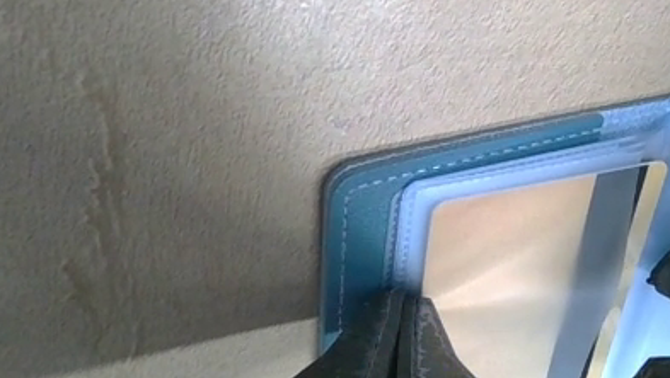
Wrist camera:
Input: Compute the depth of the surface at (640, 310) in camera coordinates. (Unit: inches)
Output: Approximately 7 inches
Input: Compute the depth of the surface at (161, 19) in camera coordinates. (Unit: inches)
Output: Approximately 4 inches
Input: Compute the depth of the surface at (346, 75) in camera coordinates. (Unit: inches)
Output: Approximately 5 inches
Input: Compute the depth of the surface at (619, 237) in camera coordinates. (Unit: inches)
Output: Approximately 6 inches
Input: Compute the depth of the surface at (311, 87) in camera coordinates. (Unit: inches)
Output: Approximately 4 inches
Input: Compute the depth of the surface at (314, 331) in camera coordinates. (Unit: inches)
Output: Approximately 6 inches
